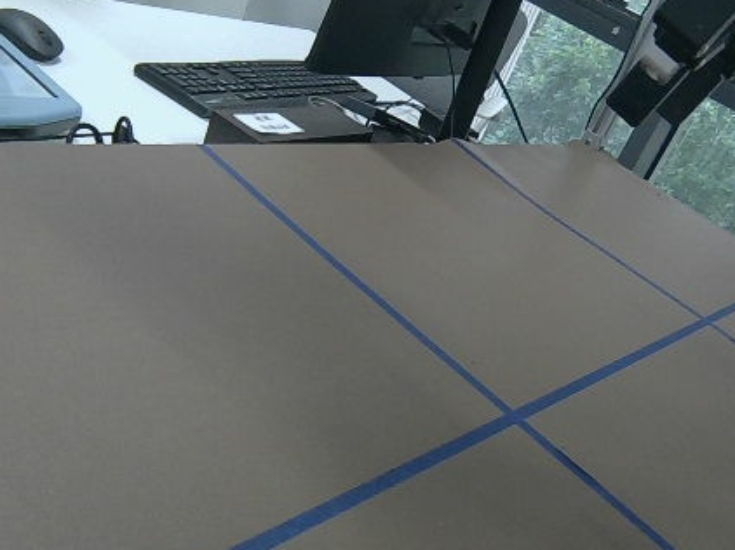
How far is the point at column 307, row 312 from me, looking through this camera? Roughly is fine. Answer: 59 cm
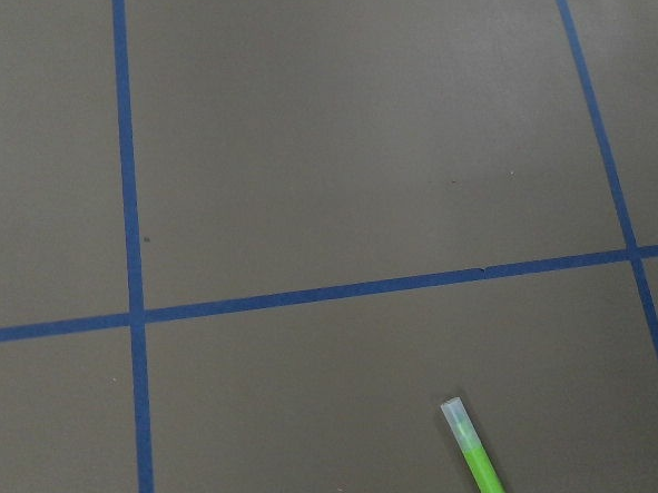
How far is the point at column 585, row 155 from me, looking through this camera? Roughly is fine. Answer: 44 cm
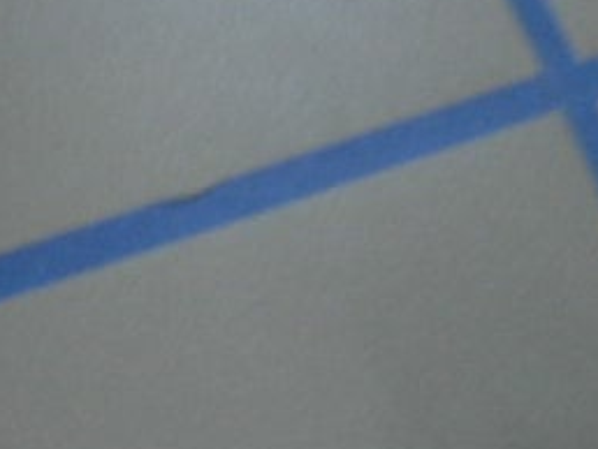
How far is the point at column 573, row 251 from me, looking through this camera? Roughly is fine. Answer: 28 cm
